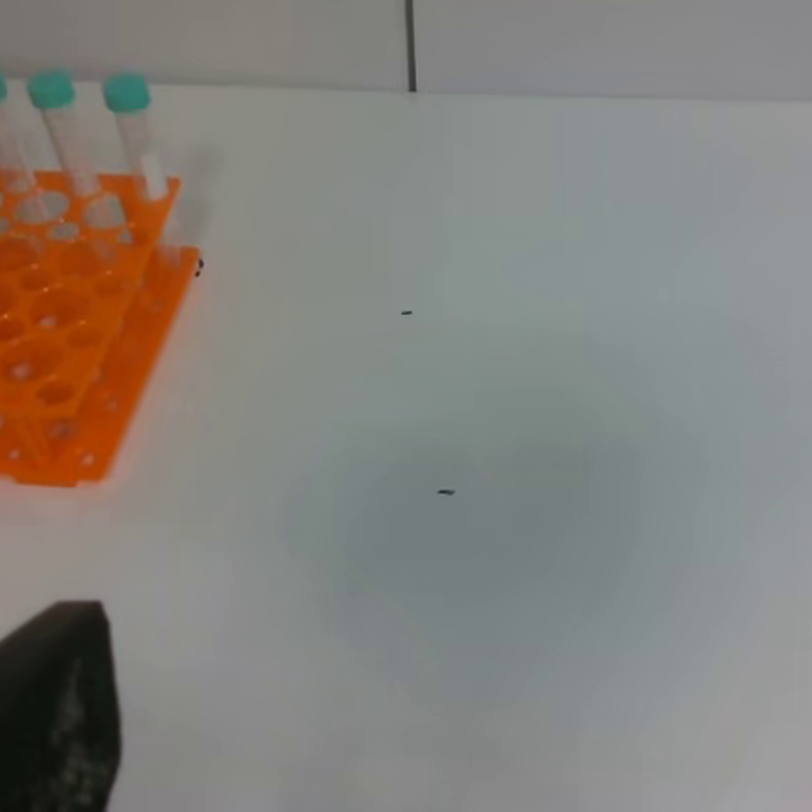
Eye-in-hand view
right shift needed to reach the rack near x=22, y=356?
no

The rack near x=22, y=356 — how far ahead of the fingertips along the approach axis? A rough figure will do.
13 inches

